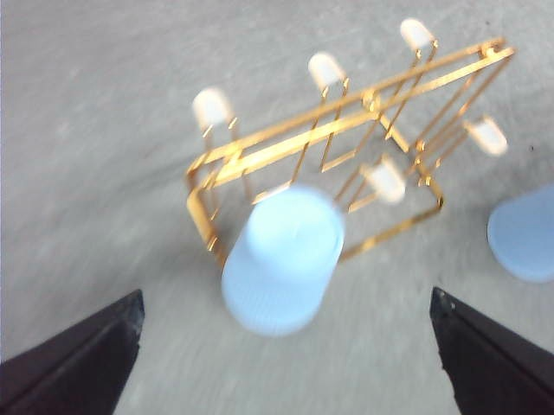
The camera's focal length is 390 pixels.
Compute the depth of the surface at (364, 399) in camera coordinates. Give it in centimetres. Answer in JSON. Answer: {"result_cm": 33.9}
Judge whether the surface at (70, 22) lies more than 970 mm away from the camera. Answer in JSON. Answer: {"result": false}
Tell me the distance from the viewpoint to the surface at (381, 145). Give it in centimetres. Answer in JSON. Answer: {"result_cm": 43.0}
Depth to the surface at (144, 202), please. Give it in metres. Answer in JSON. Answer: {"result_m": 0.385}
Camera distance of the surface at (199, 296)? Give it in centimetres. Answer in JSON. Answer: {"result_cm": 35.7}
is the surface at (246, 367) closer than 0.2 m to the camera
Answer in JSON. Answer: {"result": false}
